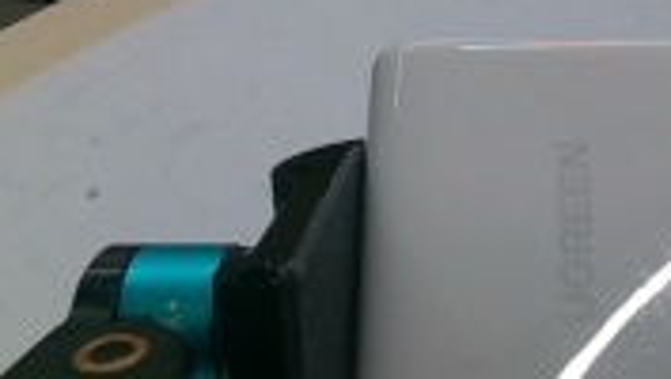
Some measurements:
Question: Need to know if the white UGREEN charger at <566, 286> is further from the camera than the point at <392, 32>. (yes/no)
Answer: no

